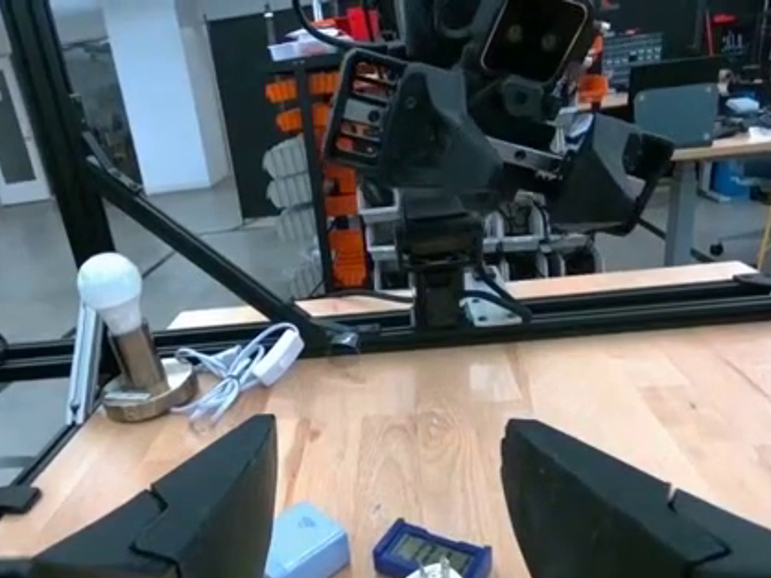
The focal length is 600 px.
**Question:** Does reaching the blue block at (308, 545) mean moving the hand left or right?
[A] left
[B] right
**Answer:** [A] left

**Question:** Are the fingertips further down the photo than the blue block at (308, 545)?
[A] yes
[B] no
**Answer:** [B] no

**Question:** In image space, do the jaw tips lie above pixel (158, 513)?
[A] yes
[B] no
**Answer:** [A] yes

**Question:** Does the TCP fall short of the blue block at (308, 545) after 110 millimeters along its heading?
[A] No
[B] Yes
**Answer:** [B] Yes

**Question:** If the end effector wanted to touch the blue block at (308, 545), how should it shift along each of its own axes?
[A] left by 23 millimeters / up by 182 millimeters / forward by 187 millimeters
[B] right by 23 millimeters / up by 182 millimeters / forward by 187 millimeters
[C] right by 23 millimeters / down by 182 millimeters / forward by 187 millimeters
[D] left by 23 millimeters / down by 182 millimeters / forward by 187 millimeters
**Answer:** [D] left by 23 millimeters / down by 182 millimeters / forward by 187 millimeters

